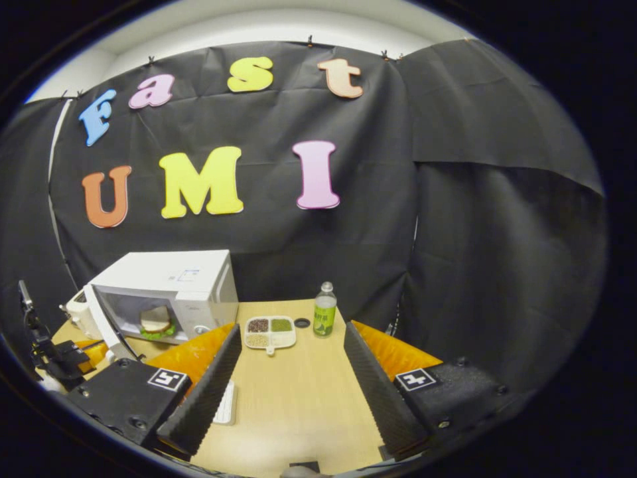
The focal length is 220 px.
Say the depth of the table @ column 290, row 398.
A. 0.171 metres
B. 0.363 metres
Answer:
B
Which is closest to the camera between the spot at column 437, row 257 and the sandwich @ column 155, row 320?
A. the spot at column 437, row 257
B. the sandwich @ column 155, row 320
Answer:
B
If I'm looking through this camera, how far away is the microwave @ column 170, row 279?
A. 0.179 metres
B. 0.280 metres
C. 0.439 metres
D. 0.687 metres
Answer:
C
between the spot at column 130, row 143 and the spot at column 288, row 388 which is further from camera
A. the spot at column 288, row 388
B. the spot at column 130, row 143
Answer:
B
